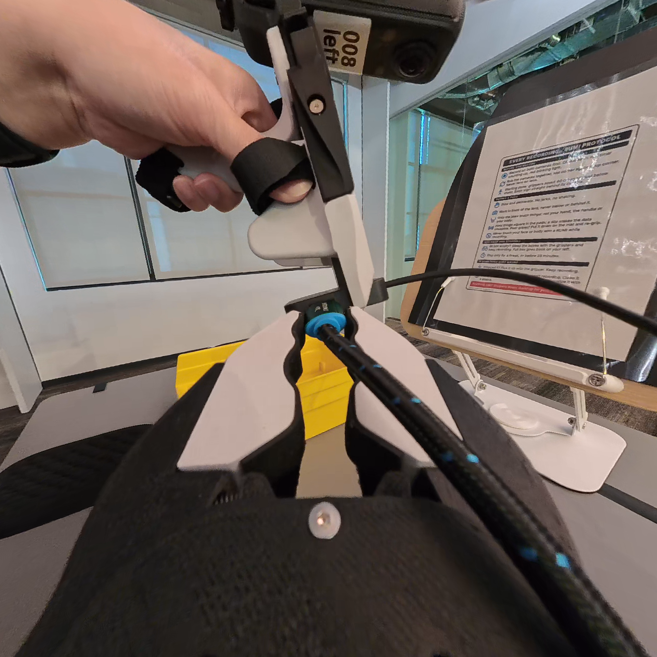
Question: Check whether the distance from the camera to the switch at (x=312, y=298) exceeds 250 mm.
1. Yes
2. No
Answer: 2. No

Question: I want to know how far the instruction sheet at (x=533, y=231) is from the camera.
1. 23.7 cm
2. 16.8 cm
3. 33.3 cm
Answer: 3. 33.3 cm

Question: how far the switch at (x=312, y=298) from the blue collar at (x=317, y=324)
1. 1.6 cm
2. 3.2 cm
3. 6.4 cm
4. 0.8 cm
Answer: 2. 3.2 cm

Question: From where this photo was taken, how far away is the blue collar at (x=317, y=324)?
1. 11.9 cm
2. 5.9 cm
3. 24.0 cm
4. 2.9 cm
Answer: 1. 11.9 cm

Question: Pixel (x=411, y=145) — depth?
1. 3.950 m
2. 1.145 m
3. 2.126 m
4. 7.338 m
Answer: 1. 3.950 m

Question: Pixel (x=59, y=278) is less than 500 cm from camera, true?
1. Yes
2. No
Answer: 1. Yes

